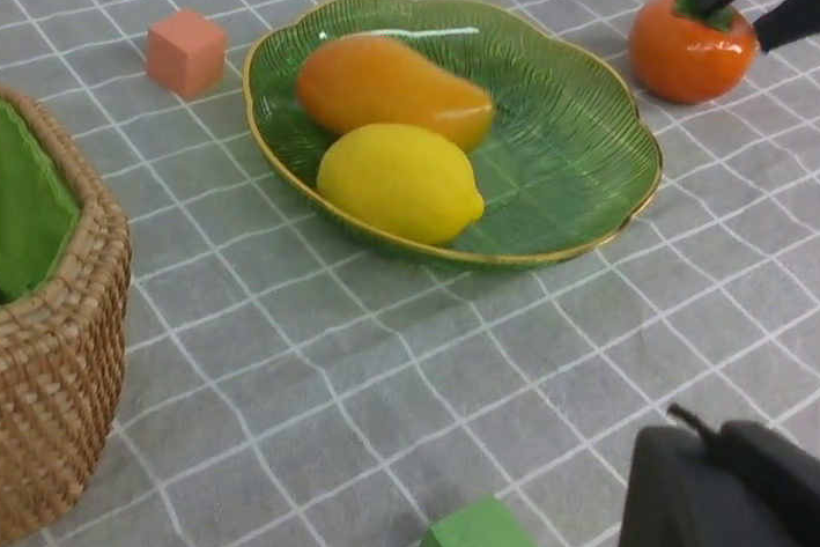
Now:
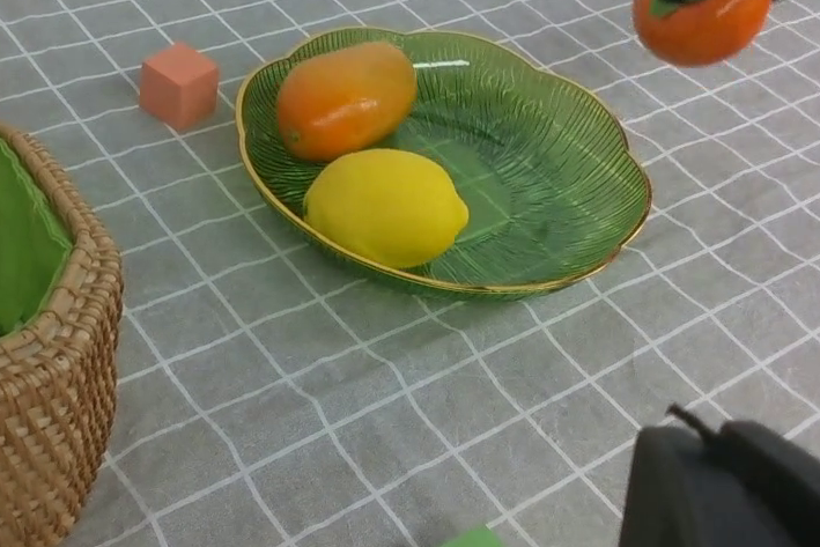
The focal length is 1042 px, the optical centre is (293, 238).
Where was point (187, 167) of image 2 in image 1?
[195, 135]
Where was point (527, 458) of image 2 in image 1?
[535, 429]
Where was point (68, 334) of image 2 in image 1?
[77, 301]
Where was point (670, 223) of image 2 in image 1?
[680, 193]
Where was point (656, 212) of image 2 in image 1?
[666, 182]
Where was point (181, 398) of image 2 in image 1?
[188, 367]
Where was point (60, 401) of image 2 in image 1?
[69, 368]
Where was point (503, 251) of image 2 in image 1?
[512, 221]
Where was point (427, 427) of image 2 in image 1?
[435, 397]
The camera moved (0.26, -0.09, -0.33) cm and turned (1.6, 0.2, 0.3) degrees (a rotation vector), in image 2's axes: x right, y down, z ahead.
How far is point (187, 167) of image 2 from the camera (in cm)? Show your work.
Match in image 1: (195, 135)
Lens distortion: small
With the camera's turn undone = (195, 135) rotated by (-1.6, -0.2, -0.3) degrees = (191, 165)
Shift in x = 191 − 187 = 4 px, too small to triangulate
Depth by eye ≈ 63.9 cm
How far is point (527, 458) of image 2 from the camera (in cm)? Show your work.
Match in image 1: (535, 429)
Lens distortion: small
With the camera's turn undone = (535, 429) rotated by (-1.6, -0.2, -0.3) degrees = (534, 458)
Shift in x = 534 − 527 = 7 px, too small to triangulate
Depth by eye ≈ 51.0 cm
